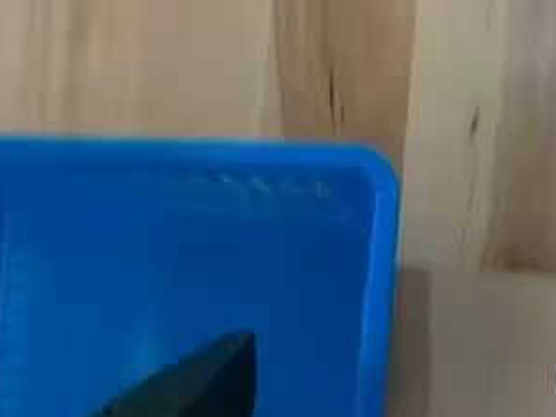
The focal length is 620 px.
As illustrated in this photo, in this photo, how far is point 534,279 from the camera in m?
0.158

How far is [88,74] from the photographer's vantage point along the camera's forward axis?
0.214 metres

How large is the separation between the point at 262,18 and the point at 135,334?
0.106m

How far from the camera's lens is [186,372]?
0.284ft

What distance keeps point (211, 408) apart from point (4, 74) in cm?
18.0

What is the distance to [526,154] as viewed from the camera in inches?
6.42

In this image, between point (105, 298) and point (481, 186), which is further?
point (105, 298)

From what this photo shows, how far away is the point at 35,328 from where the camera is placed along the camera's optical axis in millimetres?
210

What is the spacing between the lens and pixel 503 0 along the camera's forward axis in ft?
0.558

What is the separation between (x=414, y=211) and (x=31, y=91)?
135 mm

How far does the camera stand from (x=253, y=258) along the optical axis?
186 millimetres

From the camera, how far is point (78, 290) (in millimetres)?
206

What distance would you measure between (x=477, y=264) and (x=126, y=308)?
109mm

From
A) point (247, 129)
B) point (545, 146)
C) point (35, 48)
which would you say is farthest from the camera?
point (35, 48)

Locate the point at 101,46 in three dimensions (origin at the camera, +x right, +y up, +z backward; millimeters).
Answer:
(-56, 52, -213)

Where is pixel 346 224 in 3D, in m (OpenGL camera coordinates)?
(0.020, -0.005, -0.177)

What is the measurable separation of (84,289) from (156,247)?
2.9 centimetres

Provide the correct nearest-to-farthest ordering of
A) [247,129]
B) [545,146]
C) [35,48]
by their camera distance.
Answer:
1. [545,146]
2. [247,129]
3. [35,48]

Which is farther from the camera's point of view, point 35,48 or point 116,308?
point 35,48

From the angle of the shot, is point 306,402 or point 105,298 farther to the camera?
point 105,298

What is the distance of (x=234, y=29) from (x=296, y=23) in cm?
2.0

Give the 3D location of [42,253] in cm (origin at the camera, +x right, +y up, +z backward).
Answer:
(-7.6, -1.5, -21.2)

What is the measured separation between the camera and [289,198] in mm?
181
